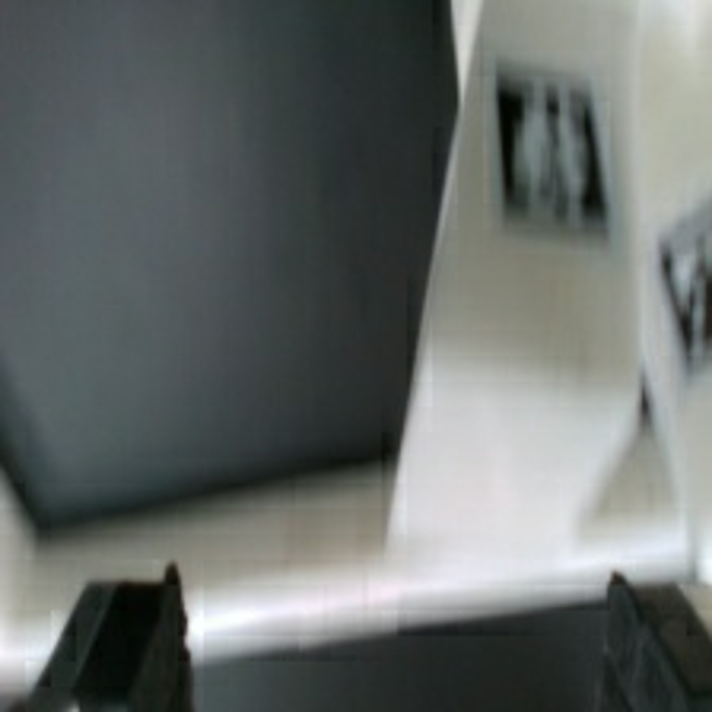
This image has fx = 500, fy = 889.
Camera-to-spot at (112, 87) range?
Approximately 181 mm
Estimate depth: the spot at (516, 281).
Approximately 88 mm
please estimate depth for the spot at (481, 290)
Approximately 86 mm
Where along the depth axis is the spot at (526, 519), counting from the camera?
Approximately 100 mm
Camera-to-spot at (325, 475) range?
Approximately 259 mm
